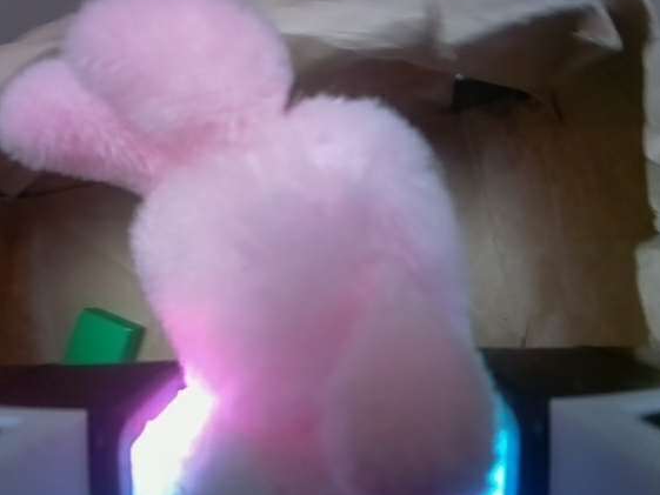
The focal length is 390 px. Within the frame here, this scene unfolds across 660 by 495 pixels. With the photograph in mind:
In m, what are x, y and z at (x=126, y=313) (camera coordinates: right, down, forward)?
(-0.104, 0.034, 0.190)

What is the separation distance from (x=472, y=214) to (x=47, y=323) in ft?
0.752

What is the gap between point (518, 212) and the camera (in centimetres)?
20.7

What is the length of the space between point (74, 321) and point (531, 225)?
241 millimetres

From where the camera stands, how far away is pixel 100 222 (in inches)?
7.75

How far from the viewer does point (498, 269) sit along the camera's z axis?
0.672ft

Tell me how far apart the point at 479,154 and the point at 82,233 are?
217 mm

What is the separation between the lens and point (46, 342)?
0.182 m

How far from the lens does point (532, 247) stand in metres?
0.204

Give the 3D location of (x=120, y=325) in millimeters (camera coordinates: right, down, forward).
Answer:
(-103, 39, 183)

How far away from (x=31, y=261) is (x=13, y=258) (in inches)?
0.41

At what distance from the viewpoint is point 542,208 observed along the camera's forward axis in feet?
0.669

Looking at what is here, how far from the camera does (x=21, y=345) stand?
0.592ft

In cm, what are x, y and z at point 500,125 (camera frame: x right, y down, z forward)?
(9.2, -6.6, 21.1)

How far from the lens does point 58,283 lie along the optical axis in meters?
0.189

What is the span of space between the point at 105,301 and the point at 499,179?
0.710 ft

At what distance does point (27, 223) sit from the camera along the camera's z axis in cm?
19.2
